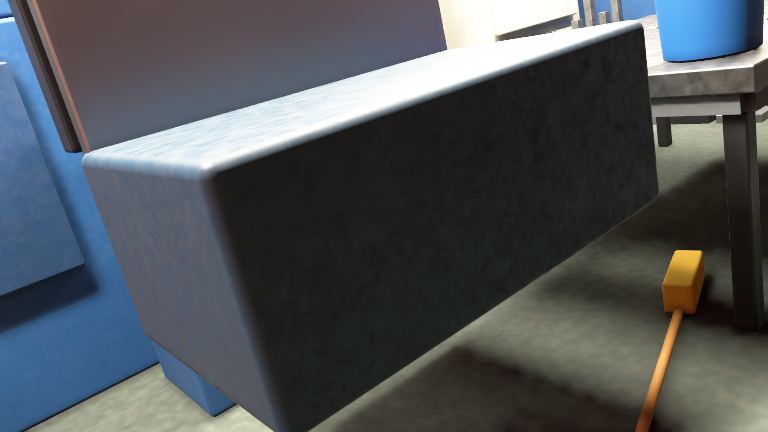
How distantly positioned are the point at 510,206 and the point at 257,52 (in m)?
0.826

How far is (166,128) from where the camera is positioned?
1535mm

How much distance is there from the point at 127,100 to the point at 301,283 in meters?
0.774

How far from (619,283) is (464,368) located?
0.791m

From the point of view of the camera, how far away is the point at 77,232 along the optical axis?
2.444m

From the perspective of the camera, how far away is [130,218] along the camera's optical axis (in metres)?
1.269

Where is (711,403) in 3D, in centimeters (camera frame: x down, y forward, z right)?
(52.0, 170.7, 90.8)

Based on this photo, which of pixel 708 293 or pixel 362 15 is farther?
pixel 708 293

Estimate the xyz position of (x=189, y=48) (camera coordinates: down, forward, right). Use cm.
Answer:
(-42.2, 155.2, -49.0)

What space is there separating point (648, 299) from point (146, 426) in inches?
75.37

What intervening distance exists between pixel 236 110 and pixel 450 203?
0.723m

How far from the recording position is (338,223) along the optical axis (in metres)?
1.035

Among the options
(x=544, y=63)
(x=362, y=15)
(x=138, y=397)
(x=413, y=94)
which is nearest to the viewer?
(x=413, y=94)

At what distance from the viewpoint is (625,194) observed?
159.0 centimetres

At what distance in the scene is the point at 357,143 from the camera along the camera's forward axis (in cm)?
104.4

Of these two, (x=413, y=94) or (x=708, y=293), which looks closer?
(x=413, y=94)

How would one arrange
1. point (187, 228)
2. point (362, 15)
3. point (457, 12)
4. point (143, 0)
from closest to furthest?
point (187, 228) → point (143, 0) → point (362, 15) → point (457, 12)

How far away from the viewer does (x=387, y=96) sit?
45.11 inches

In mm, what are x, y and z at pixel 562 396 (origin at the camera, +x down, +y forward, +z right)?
(551, 1880, 545)

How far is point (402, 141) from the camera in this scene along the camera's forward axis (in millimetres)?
1105

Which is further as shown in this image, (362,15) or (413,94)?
(362,15)

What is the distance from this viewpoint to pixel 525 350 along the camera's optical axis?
2.166 metres

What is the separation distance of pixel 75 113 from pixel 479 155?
91.9 cm
